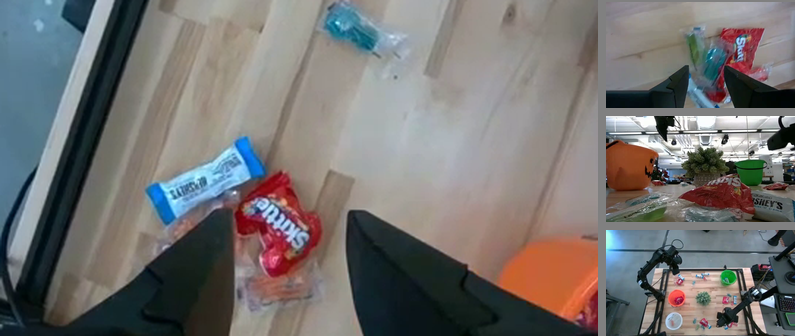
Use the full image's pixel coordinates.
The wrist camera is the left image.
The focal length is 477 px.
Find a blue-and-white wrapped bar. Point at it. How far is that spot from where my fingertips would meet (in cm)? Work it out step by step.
Where the fingertips would meet: pixel (293, 230), depth ≈ 11.0 cm
Blue-and-white wrapped bar: pixel (202, 184), depth ≈ 37.2 cm
Forward = object depth - fingertip depth = 37.2 - 11.0 = 26.2 cm
Right of the fingertips ≈ -4.6 cm
Down from the fingertips ≈ 1.0 cm
Straight-line distance = sqrt(forward^2 + right^2 + down^2) = sqrt(26.2^2 + (-4.6)^2 + 1.0^2) = 26.6 cm
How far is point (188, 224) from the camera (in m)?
0.379
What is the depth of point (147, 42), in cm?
39.0
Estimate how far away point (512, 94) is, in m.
0.371
